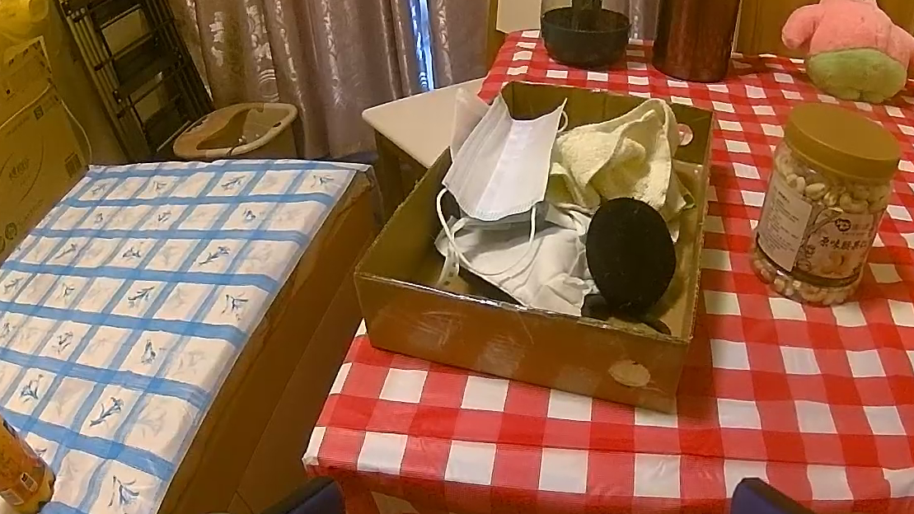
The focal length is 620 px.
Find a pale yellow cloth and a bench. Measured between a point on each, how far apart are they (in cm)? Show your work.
Pale yellow cloth: pixel (621, 151), depth ≈ 44.3 cm
Bench: pixel (101, 321), depth ≈ 84.5 cm
Gap in the image plane ≈ 80.5 cm
Depth gap = 84.5 − 44.3 = 40.2 cm
Total distance = √(gap in the image plane² + depth gap²) = √(80.5² + 40.2²) = 90.0 cm
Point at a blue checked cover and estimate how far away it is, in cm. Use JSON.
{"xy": [102, 275], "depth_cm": 93.5}
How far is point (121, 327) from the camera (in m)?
0.83
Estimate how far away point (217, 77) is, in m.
1.91
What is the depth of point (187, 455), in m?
0.69
